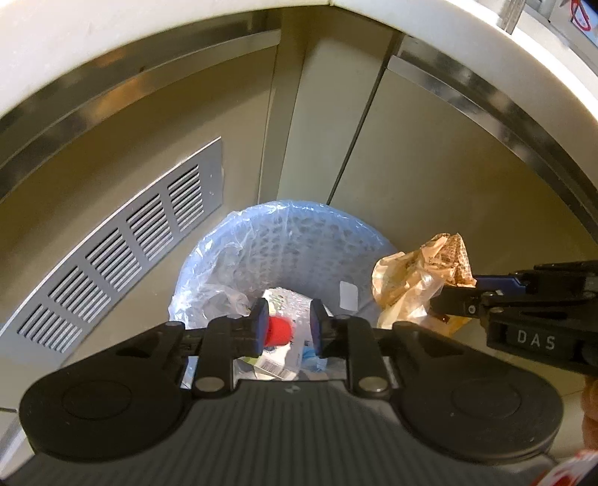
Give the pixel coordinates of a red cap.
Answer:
[279,331]

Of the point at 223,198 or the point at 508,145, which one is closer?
the point at 508,145

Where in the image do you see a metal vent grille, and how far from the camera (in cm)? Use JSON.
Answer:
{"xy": [123, 254], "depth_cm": 17.3}

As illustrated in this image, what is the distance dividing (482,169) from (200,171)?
0.226 metres

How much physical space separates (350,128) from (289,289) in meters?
0.236

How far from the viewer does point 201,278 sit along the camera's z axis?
0.807ft

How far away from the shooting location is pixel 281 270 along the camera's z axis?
363mm

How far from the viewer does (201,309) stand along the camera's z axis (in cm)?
24.1

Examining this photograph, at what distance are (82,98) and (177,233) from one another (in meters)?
0.149

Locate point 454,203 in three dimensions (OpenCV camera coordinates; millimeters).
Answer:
(149, -31, 223)

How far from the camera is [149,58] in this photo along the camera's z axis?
100 millimetres

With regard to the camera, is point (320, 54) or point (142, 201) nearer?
point (142, 201)

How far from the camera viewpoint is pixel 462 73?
146 mm

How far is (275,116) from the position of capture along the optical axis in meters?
0.243

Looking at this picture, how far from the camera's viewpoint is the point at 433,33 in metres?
0.125

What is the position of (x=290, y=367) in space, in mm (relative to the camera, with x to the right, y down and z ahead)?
(-1, 146, 289)

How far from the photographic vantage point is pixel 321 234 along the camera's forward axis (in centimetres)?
32.6

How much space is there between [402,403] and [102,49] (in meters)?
0.137
